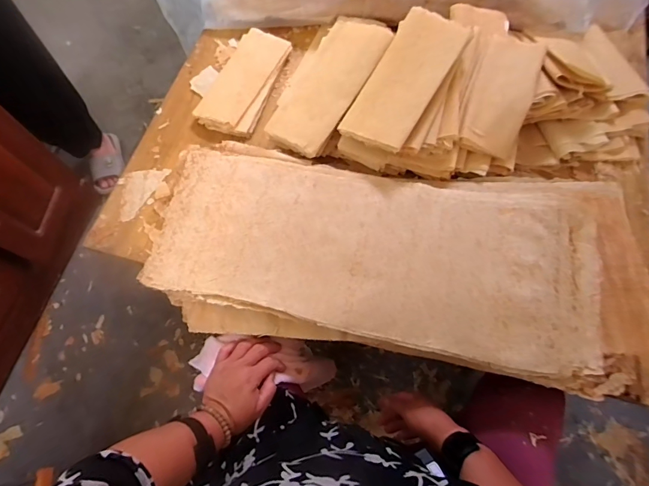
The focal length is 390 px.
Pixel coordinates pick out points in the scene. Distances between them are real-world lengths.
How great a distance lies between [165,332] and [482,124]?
3.238 ft

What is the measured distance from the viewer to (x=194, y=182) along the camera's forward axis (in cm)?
70.4

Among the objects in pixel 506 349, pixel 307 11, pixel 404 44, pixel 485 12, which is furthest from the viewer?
pixel 307 11

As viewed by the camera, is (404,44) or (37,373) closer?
(404,44)

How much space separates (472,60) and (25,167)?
1122 millimetres

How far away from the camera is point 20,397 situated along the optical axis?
42.49 inches

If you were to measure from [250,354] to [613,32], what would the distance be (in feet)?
3.50

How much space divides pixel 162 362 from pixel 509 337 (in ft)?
3.00

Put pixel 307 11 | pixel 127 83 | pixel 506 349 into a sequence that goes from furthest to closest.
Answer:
pixel 127 83
pixel 307 11
pixel 506 349

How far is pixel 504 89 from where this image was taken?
726mm

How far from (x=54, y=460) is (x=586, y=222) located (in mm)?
1332

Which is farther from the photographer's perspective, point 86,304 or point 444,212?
point 86,304

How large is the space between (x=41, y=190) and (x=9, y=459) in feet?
2.40

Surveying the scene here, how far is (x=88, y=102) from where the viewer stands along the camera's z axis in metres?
1.56

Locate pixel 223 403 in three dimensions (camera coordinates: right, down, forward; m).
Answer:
(-0.144, 0.228, 0.549)

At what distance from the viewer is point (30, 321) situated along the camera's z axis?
1.14m

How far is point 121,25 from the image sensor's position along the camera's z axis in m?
1.68

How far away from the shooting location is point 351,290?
2.031 ft

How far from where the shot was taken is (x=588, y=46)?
2.760 feet

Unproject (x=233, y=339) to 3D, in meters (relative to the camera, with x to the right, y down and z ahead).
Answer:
(-0.151, 0.160, 0.639)

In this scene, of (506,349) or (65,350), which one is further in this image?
(65,350)

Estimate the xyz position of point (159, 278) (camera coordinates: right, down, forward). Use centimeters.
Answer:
(-26.9, 5.7, 62.4)

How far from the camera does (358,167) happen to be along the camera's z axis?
0.77m
